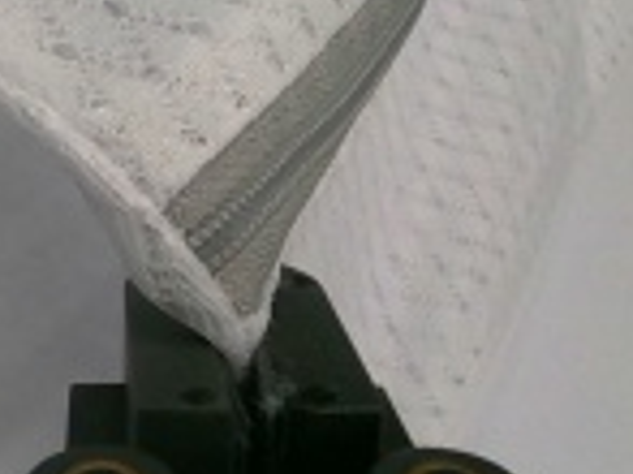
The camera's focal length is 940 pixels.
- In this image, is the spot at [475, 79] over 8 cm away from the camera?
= yes
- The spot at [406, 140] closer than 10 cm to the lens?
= no
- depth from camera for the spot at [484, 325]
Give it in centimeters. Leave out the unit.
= 17.2
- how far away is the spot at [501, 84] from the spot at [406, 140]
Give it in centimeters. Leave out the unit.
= 3.0
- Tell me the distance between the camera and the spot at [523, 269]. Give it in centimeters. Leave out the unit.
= 18.3
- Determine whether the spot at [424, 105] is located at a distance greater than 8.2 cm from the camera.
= yes
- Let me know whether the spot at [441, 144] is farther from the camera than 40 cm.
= no
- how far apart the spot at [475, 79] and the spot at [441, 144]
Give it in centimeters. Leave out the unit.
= 1.9
